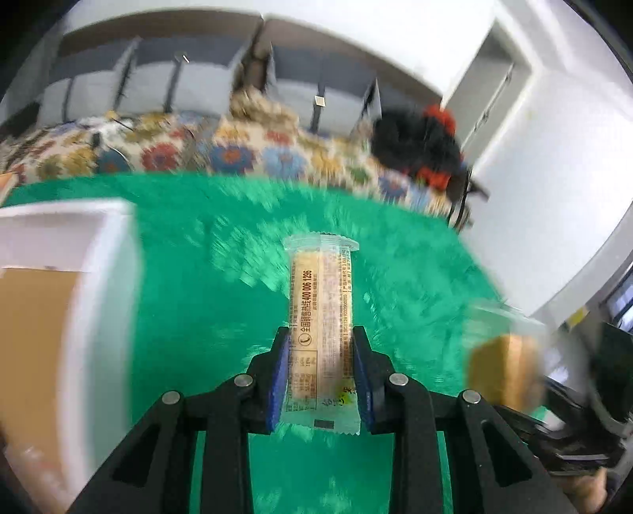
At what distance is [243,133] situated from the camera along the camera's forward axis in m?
0.81

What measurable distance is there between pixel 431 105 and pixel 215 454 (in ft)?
6.04

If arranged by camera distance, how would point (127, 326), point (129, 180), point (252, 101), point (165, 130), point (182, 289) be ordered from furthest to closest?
point (252, 101) → point (165, 130) → point (129, 180) → point (182, 289) → point (127, 326)

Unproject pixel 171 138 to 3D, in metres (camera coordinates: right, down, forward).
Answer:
(-0.489, -0.438, 0.616)

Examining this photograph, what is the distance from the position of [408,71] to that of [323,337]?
1.70 metres

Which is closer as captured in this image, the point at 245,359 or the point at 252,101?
the point at 245,359

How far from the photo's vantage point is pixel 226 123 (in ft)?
2.70

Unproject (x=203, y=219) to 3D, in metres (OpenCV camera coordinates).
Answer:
(-0.183, -0.082, 0.353)

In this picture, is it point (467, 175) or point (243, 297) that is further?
point (467, 175)

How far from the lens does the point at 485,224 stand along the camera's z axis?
6.000 ft

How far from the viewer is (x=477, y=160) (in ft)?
5.95

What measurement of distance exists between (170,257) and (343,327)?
0.28 metres

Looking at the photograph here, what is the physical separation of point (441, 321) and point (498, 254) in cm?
188.1

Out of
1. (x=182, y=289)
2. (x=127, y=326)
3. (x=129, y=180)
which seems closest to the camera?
(x=127, y=326)

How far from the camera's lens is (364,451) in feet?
0.71

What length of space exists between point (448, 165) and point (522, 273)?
1194 mm

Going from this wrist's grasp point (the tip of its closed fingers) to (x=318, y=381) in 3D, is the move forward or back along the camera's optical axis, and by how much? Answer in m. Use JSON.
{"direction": "back", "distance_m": 0.024}

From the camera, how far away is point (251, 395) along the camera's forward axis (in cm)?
7.2

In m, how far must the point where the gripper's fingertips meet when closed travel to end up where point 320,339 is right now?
0.01

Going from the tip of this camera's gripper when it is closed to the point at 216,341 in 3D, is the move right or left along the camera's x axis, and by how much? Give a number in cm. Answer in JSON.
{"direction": "left", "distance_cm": 11.3}

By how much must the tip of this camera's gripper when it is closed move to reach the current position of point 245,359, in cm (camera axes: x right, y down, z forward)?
(-8.0, 6.2, 11.5)

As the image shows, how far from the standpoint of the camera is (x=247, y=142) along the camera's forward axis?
2.503ft

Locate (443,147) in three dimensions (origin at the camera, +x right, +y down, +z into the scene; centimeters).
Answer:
(65.0, -64.0, 103.1)

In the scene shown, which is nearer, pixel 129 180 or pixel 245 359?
pixel 245 359

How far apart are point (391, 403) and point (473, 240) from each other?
2.39m

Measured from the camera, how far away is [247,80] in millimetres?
890

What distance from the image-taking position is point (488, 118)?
157.1 centimetres
